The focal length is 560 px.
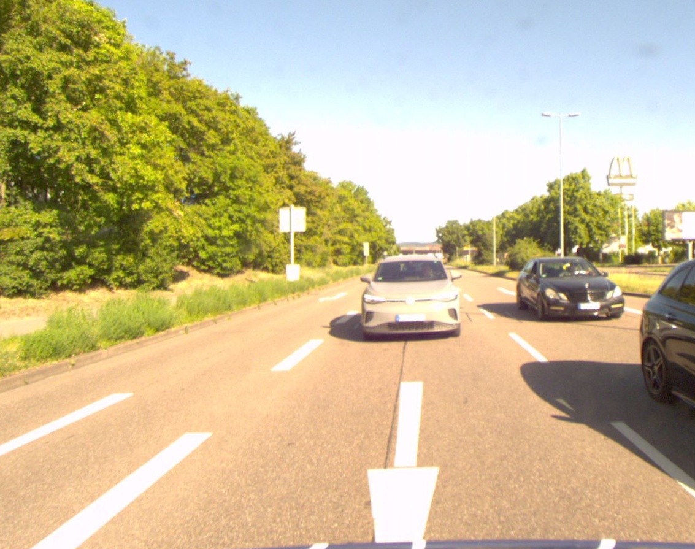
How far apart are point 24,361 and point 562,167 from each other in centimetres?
3096

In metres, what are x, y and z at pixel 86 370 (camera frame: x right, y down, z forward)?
(-4.09, 1.54, 9.71)

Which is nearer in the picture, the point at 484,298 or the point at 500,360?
the point at 500,360

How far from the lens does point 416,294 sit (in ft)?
34.9

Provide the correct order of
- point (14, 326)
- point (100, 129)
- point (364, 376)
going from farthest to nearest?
point (100, 129)
point (14, 326)
point (364, 376)

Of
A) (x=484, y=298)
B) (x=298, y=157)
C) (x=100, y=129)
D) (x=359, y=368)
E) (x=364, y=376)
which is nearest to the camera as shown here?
(x=364, y=376)

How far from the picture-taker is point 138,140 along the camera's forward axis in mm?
17914

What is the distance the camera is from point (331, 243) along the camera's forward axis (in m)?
68.3

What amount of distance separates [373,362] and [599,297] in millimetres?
6008

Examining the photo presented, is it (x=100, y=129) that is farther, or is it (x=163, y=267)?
(x=163, y=267)

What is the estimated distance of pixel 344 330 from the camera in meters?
13.3

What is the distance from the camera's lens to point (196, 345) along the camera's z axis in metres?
12.2

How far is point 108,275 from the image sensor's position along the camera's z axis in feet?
66.8

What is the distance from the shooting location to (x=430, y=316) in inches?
405

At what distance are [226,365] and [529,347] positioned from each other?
518 centimetres

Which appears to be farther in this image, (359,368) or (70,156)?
(70,156)

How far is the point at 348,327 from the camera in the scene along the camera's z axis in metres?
13.8

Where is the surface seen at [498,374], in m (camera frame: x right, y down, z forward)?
(2.18, 1.41, 7.67)

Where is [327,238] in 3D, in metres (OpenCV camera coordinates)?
(-1.76, -4.35, 67.43)

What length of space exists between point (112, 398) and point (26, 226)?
10122 mm

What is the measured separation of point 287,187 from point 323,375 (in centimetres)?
3469

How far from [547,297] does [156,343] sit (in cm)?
849

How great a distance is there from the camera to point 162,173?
2109 cm
